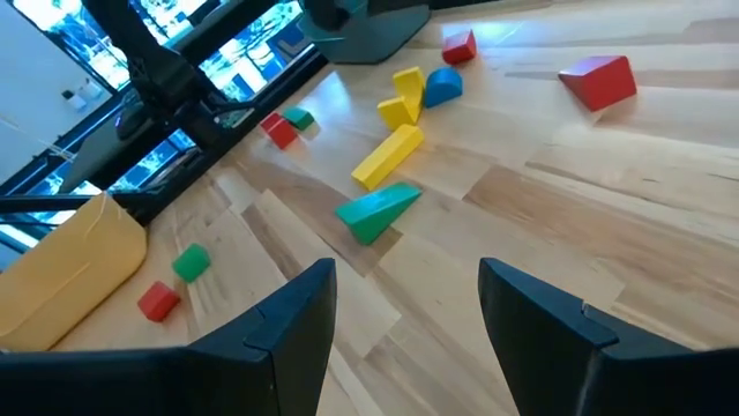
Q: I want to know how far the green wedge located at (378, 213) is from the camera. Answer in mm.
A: 284
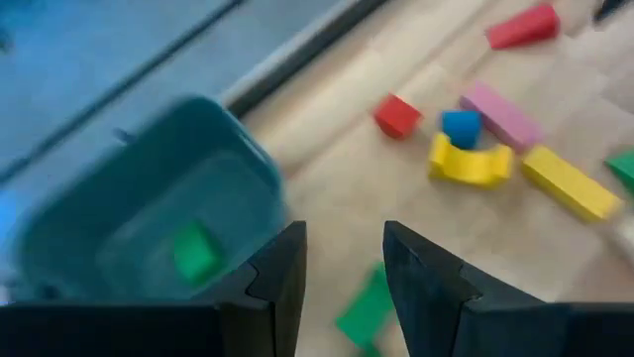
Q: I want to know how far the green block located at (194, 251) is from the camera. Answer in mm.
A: 291
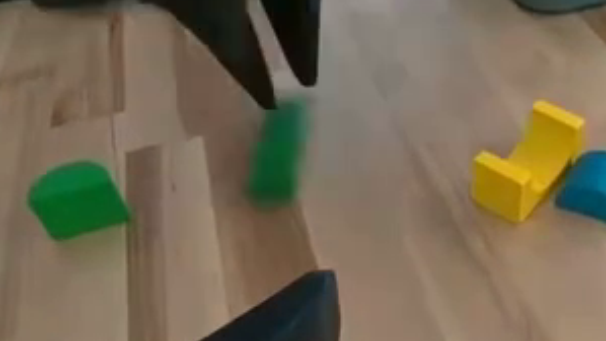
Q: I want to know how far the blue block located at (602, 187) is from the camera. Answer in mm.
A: 298
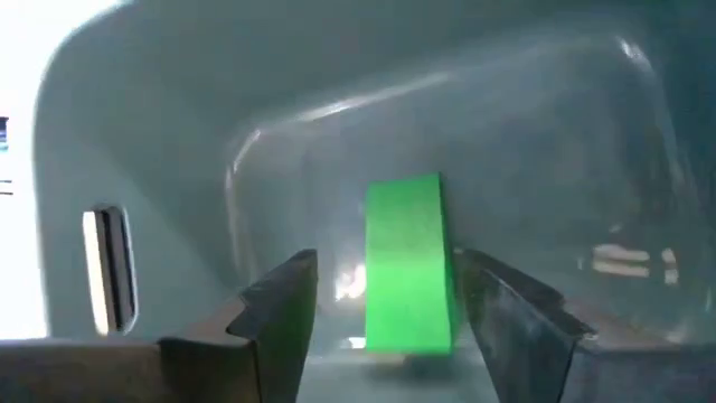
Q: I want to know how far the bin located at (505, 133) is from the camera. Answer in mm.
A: 135
